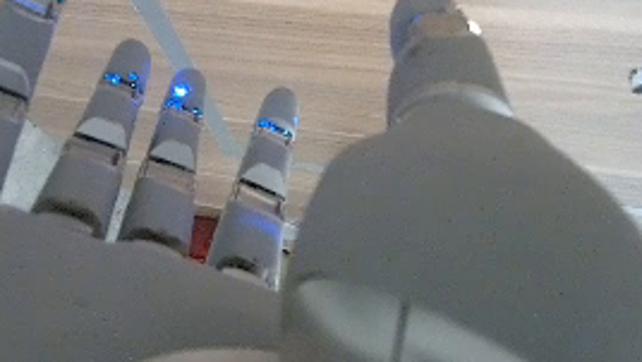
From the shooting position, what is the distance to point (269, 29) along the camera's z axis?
0.293 m

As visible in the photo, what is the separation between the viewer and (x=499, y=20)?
259 mm

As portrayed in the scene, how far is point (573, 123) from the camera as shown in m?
0.349

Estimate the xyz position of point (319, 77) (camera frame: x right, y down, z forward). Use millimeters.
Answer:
(-2, -62, 340)

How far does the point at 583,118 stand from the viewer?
341 mm

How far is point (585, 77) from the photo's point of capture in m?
0.296

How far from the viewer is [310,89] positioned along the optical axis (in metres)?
0.358

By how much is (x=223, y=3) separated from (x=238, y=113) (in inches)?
5.97

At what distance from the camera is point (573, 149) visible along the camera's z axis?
0.383 meters

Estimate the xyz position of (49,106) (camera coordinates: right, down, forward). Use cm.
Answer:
(-26.3, -6.6, 47.8)

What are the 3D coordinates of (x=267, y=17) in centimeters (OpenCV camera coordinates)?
(-3.1, -8.3, 28.3)

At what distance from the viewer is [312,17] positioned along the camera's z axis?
0.277 meters

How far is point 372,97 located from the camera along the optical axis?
35.5cm
